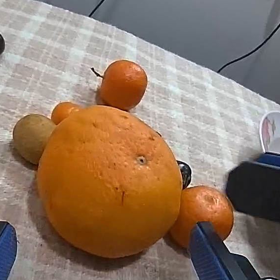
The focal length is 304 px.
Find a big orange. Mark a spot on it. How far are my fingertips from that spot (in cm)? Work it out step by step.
Where the fingertips would meet: pixel (102, 225), depth: about 13.1 cm
Big orange: pixel (111, 181), depth: about 12.1 cm
Ahead = object depth - fingertip depth = 12.1 - 13.1 = -1.0 cm
Right of the fingertips: about 0.4 cm
Down from the fingertips: about -2.1 cm
Straight-line distance = sqrt(ahead^2 + right^2 + down^2) = sqrt((-1.0)^2 + 0.4^2 + (-2.1)^2) = 2.4 cm
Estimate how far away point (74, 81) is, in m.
0.232
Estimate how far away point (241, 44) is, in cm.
48.0
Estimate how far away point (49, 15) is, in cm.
28.5
